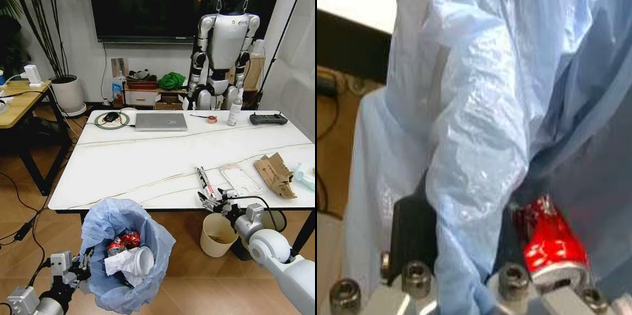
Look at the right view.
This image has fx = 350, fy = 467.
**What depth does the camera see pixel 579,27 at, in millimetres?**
154

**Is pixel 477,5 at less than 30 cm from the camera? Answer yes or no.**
Yes.

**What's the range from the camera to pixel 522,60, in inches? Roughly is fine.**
5

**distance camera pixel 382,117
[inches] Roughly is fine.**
6

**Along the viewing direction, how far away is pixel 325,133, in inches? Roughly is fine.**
47

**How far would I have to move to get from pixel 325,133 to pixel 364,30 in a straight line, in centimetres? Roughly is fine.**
104

